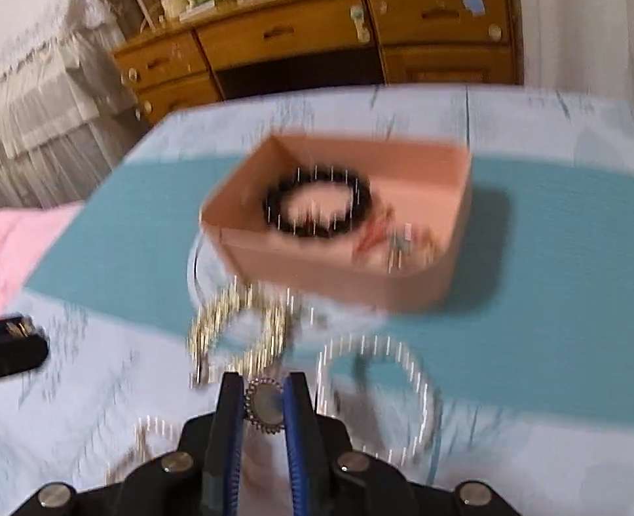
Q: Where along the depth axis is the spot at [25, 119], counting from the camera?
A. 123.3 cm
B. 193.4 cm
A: A
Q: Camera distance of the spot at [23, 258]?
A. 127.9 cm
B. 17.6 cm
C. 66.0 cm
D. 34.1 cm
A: C
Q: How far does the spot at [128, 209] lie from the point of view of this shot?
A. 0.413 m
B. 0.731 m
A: A
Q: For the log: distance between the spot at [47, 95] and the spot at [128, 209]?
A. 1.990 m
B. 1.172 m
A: B
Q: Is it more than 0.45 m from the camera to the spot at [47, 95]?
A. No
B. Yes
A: B
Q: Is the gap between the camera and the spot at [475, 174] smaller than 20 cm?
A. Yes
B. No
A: B
